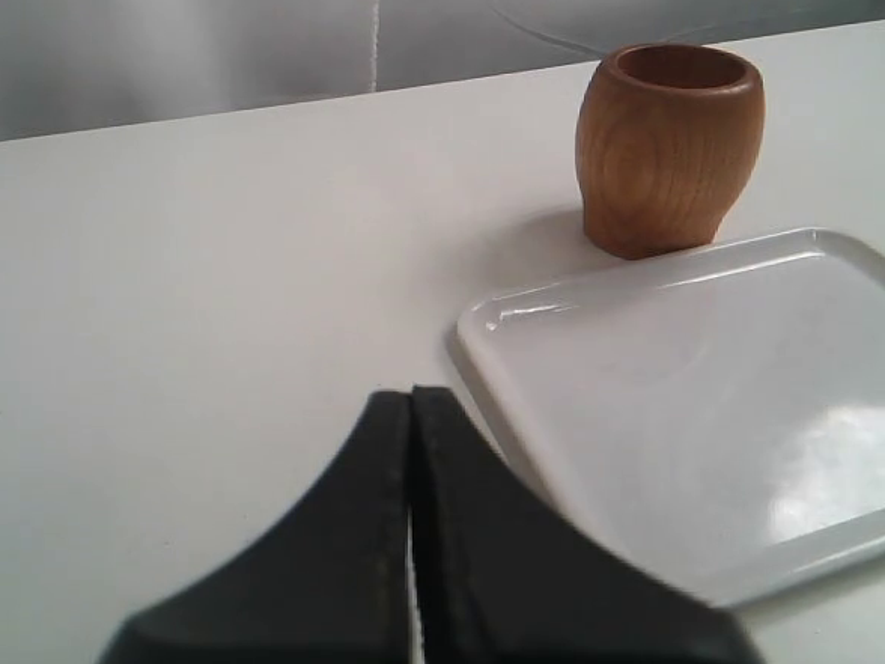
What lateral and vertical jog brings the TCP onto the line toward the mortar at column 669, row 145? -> Right 12.7 cm and up 0.5 cm.
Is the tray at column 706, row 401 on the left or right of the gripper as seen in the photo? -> Right.
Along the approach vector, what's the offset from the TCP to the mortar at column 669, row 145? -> About 25.8 cm.
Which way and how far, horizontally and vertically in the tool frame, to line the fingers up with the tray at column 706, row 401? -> Right 13.4 cm and down 9.8 cm.
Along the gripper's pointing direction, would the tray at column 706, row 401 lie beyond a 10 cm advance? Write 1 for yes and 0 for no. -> 1
